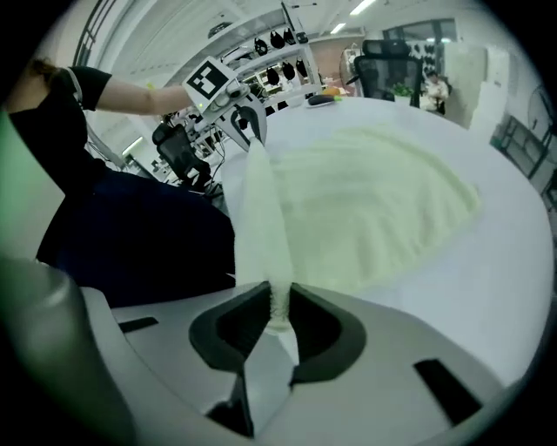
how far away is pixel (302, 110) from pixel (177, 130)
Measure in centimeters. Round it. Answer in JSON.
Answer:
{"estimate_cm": 130}
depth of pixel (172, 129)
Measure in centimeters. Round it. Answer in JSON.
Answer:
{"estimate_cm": 95}
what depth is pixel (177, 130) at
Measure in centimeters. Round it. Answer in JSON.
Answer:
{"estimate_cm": 97}
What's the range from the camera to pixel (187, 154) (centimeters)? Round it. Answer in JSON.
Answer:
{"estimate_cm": 117}
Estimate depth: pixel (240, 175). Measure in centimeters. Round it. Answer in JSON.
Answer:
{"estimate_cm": 31}
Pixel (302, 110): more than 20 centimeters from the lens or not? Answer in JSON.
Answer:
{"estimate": true}
